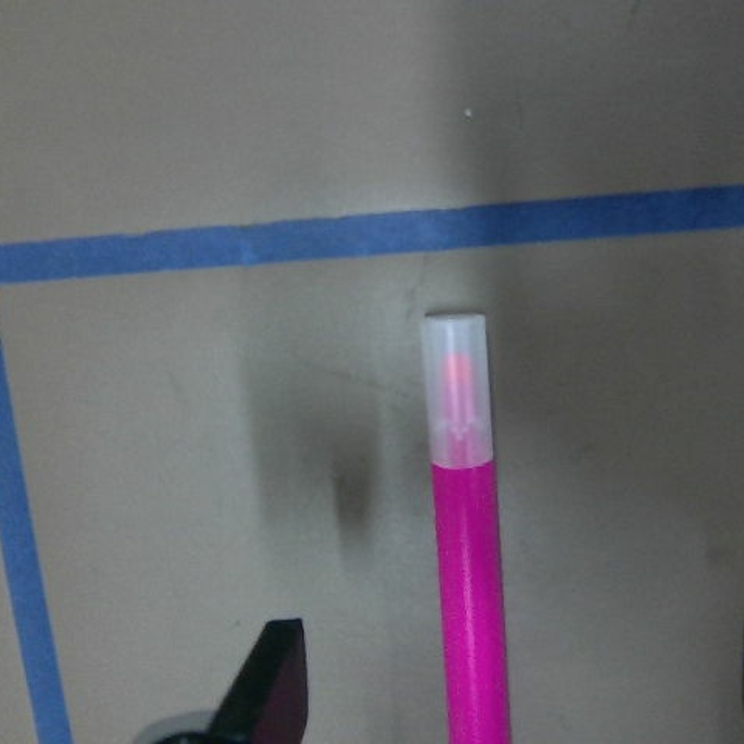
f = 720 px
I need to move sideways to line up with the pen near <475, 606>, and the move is 10 mm left.
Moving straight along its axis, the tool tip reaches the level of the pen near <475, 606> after 16 mm.
